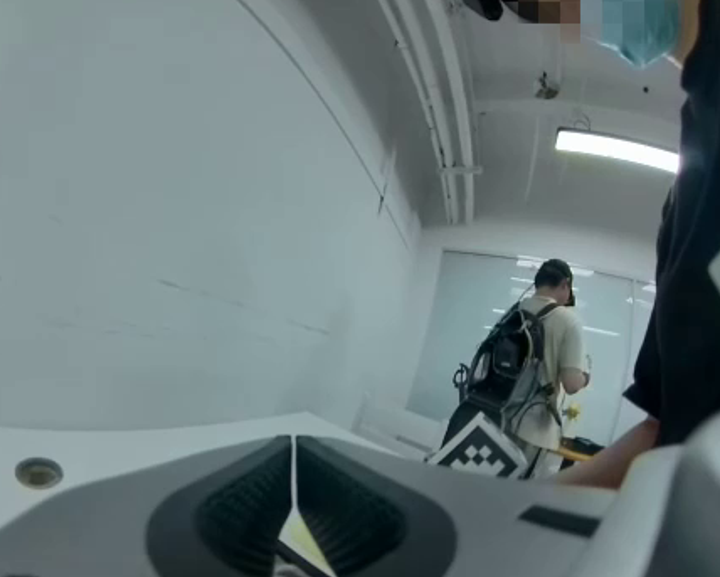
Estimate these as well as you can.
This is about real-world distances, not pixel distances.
- range the spot at 354,115 to the spot at 278,379: 1.51 m
- the spot at 278,379 distance from viewpoint: 1.00 m
- farther of the spot at 433,387 and the spot at 158,278: the spot at 433,387
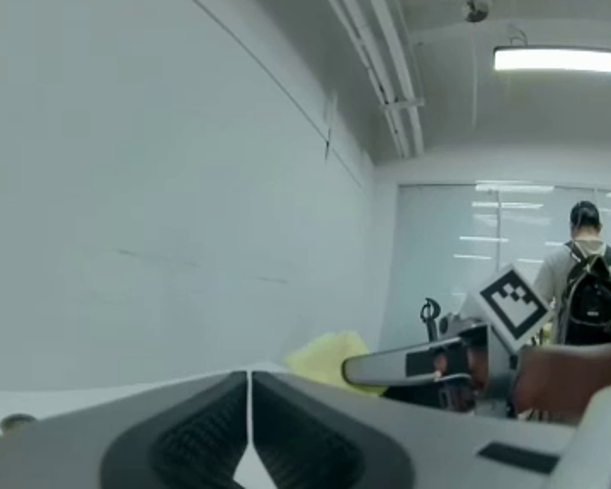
- range the spot at 317,195 to the cloth at pixel 327,356: 1.49 m
- the spot at 405,201 distance from viewpoint: 2.66 m
- farther of the spot at 208,29 and the cloth at pixel 327,356: the spot at 208,29
